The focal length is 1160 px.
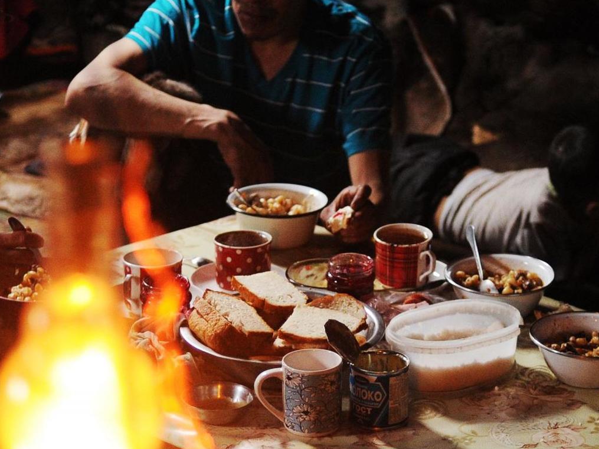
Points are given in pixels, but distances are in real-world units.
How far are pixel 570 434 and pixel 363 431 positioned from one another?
406 millimetres

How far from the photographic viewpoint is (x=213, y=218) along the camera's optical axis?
421 centimetres

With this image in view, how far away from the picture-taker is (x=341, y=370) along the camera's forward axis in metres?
2.36

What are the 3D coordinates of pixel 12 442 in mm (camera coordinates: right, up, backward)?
(-384, -293, -1567)

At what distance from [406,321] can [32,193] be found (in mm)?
3575

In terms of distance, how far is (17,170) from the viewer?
5.97m

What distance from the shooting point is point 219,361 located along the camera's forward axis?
2.43 meters

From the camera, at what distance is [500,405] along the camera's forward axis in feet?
7.69

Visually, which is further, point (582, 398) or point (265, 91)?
point (265, 91)

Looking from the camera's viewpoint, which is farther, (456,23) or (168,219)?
(456,23)

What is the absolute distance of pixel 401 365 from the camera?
7.36 feet

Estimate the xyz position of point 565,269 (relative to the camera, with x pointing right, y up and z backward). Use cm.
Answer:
(99, -17, -427)

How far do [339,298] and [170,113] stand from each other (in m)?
1.23

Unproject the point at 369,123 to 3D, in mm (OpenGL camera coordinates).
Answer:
(225, 324, -3736)

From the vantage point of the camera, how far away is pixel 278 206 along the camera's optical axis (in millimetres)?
3258

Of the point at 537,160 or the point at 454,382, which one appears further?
the point at 537,160

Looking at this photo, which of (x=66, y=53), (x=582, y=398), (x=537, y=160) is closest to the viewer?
(x=582, y=398)

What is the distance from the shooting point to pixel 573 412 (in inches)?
91.0

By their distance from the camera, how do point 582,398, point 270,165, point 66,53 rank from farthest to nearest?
1. point 66,53
2. point 270,165
3. point 582,398

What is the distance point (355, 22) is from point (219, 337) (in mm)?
1710

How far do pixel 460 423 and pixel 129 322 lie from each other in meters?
0.82

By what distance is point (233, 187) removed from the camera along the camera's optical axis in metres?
3.59

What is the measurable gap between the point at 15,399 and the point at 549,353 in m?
1.13
